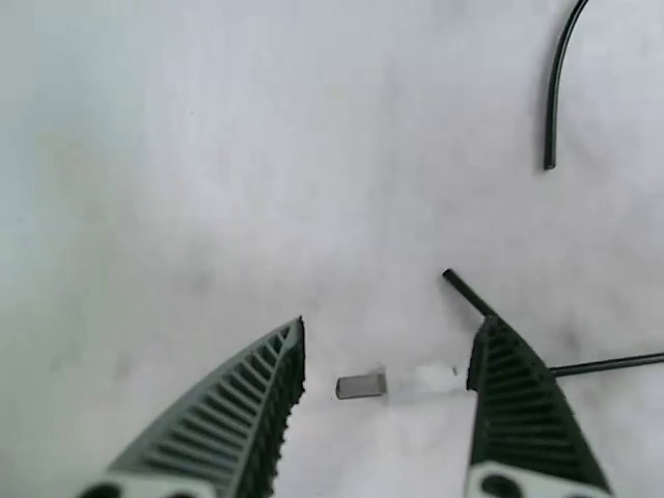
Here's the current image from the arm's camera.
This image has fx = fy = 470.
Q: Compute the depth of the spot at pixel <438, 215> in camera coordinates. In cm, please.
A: 16.9
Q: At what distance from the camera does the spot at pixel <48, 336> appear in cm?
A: 17.6
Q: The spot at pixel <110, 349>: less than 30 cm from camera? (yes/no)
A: Yes.
